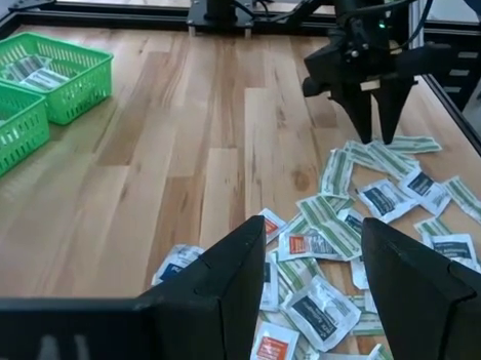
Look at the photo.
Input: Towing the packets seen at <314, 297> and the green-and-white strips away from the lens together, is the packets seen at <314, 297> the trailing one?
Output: yes
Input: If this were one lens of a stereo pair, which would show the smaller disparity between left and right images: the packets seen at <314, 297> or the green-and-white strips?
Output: the green-and-white strips
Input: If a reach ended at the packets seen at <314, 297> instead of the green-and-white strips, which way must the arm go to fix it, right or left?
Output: right
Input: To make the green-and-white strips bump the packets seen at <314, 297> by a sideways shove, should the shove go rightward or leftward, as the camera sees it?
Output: leftward
